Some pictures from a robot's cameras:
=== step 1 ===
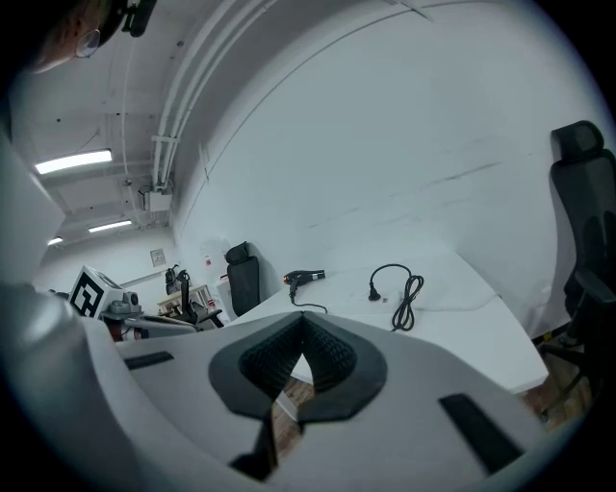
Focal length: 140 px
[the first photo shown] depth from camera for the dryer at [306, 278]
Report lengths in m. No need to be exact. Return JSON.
{"value_m": 0.8}
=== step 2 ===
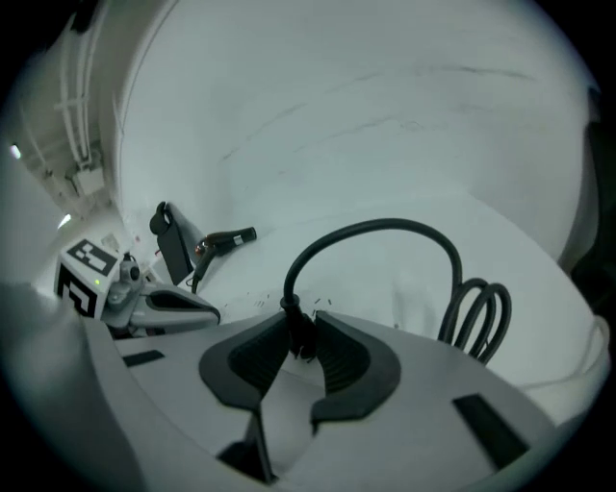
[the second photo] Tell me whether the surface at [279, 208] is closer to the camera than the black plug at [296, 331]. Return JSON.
{"value": false}
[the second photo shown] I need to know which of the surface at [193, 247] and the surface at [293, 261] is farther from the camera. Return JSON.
{"value": "surface at [193, 247]"}
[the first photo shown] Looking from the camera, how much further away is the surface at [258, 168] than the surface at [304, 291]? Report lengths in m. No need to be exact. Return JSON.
{"value_m": 0.3}
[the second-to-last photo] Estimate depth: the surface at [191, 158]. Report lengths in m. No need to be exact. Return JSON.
{"value_m": 1.9}
